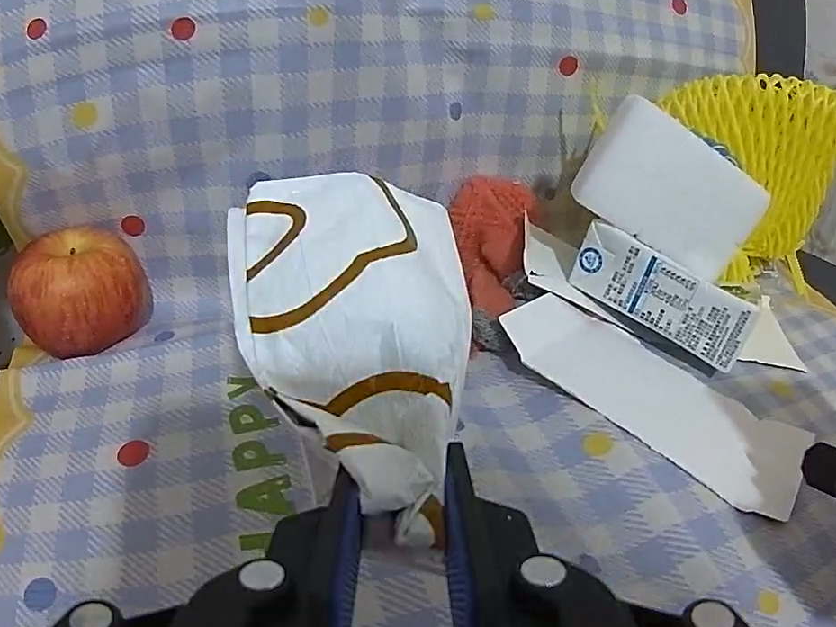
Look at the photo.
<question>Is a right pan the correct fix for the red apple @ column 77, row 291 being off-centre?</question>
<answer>No.</answer>
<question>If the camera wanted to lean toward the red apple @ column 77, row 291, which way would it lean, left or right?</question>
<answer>Left.</answer>
